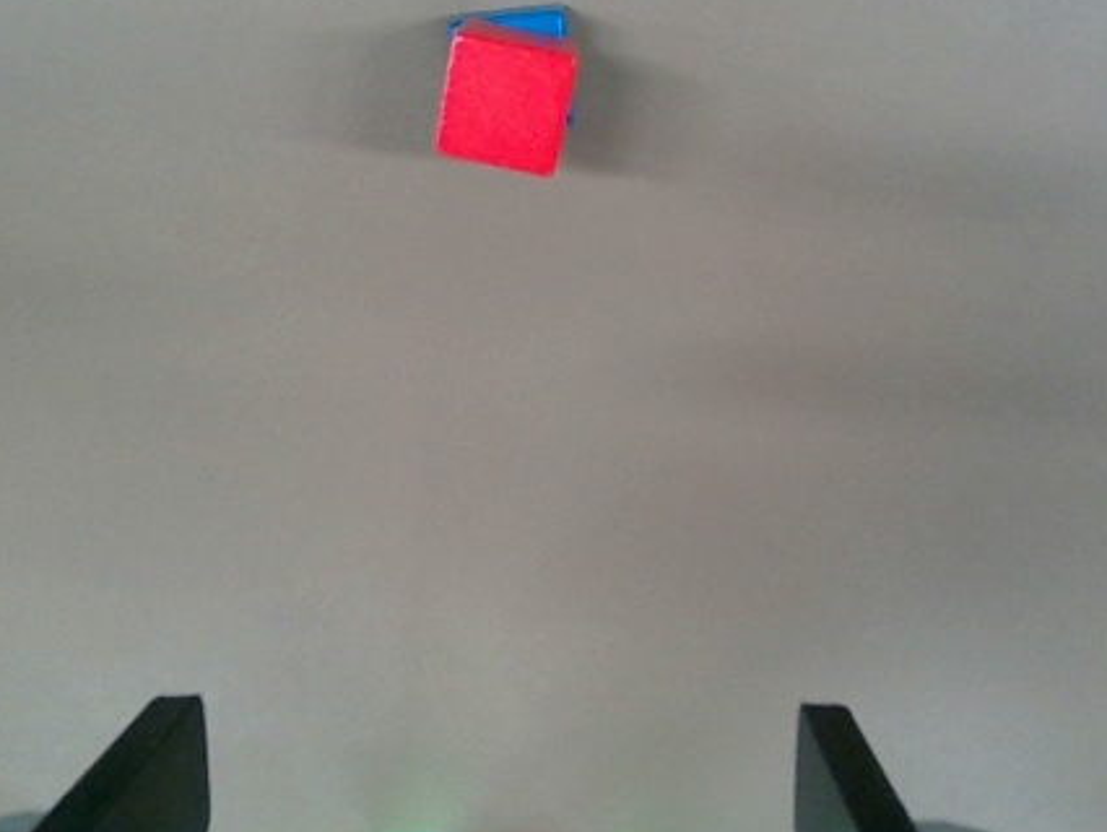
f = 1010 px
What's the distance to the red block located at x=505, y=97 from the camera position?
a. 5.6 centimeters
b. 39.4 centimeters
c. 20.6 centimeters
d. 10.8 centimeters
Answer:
b. 39.4 centimeters
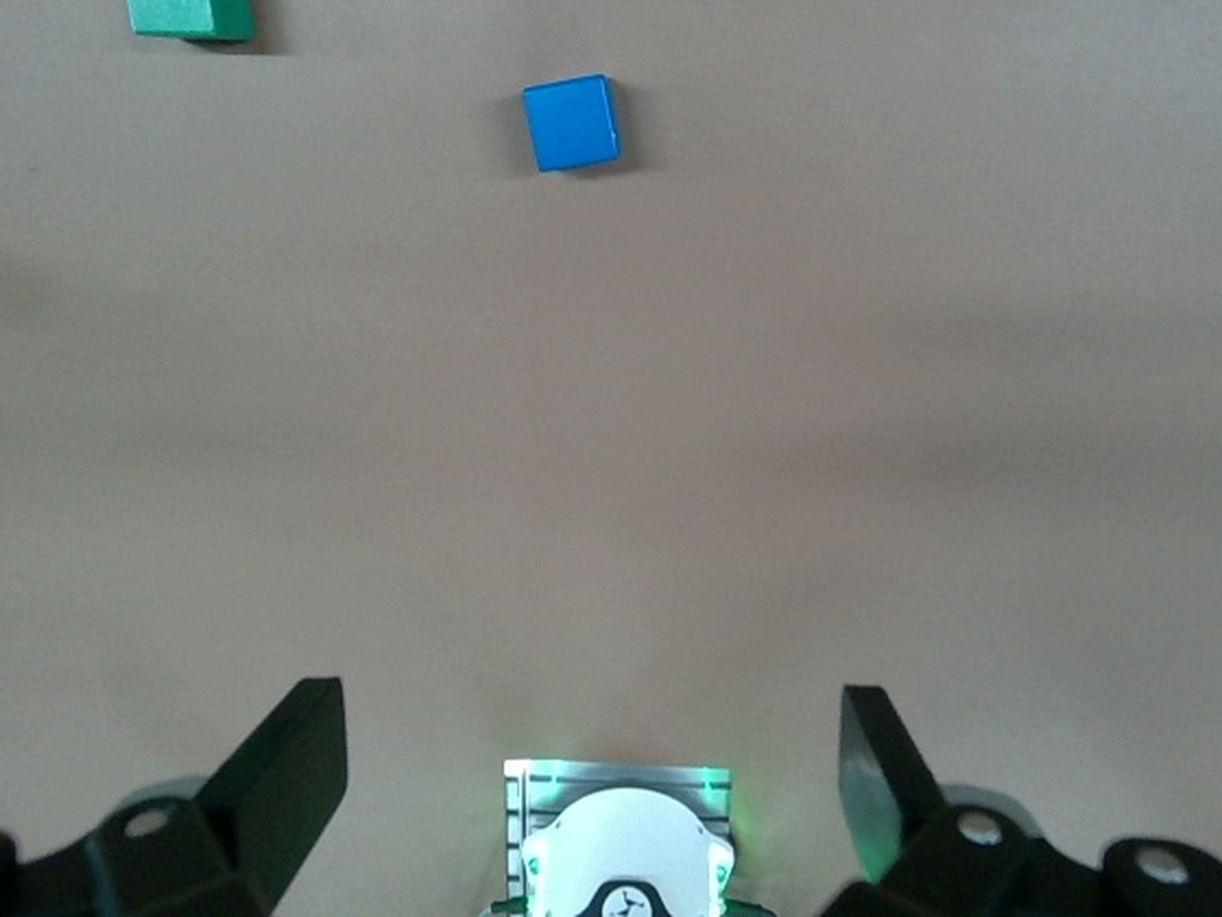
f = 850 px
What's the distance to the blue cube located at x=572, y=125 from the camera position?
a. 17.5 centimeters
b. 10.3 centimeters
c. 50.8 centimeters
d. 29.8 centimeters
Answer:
c. 50.8 centimeters
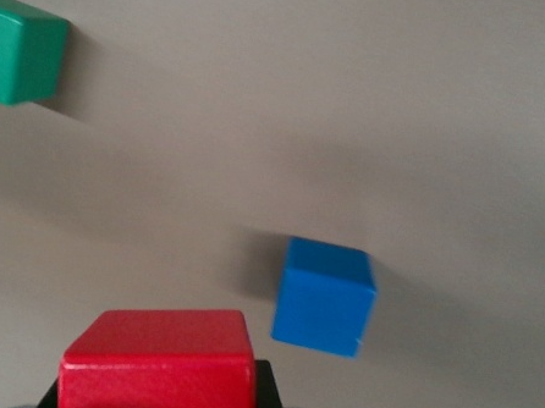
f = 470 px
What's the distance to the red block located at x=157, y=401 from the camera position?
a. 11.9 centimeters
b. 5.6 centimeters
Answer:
a. 11.9 centimeters
